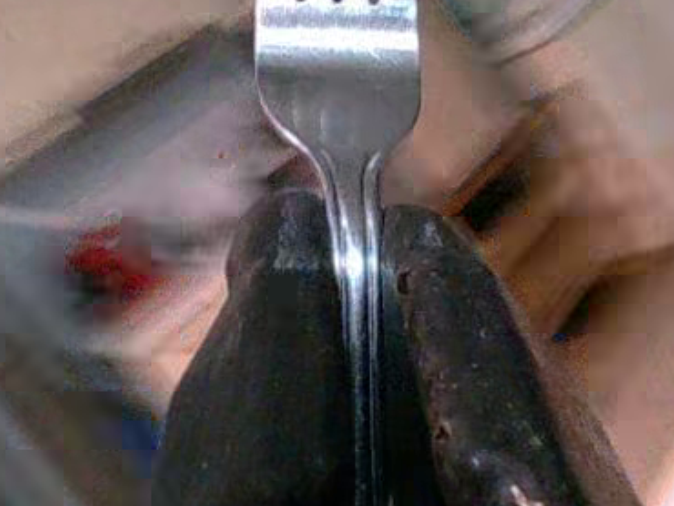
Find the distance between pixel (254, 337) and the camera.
3 inches
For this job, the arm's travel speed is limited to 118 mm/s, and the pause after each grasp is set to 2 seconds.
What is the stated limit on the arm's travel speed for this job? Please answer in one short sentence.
The arm's travel speed is limited to 118 mm/s.
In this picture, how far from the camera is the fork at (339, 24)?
4 inches
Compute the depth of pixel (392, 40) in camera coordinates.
4 inches
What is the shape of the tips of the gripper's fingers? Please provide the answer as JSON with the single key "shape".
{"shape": "rounded"}
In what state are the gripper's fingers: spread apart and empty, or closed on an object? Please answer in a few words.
Closed on an object
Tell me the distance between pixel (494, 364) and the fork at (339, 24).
3 inches
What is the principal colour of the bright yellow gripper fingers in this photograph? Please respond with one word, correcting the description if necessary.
Black
